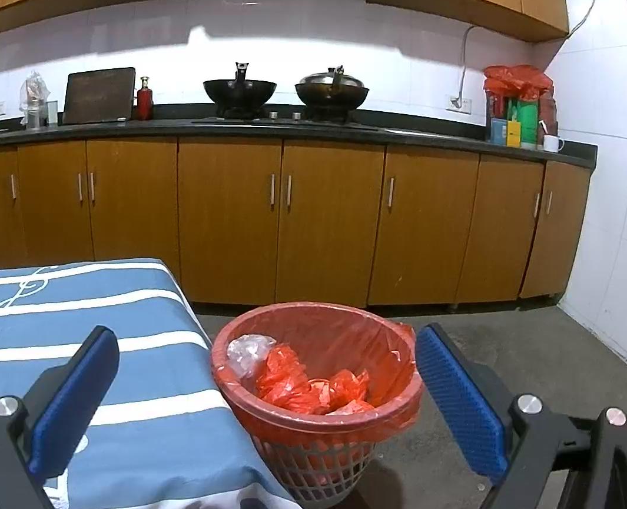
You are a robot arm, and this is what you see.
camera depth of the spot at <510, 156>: 1.33 m
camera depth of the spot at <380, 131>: 1.30 m
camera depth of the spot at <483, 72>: 1.73 m
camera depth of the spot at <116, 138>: 1.15 m
